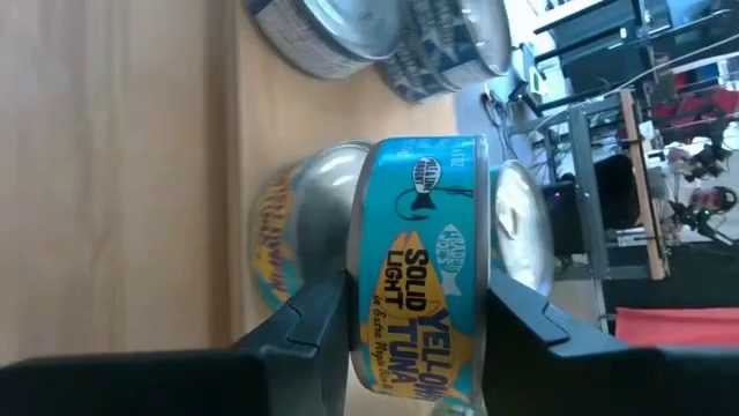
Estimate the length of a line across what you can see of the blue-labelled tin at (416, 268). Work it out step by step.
Physical size ≈ 3.2 cm
Edge pixels: (348, 265), (487, 272)
Size in pixels = sqrt((487 - 348)^2 + (272 - 265)^2) = 139 px
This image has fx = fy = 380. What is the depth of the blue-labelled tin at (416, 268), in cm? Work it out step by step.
Depth = focal length * physical size / size in pixels = 380 * 3.2 / 139 = 8.7 cm
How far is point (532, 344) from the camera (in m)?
0.064
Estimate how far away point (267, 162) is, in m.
0.164
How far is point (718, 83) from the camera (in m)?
3.011
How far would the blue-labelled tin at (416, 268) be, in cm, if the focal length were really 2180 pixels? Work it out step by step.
Depth = focal length * physical size / size in pixels = 2180 * 3.2 / 139 = 50.2 cm
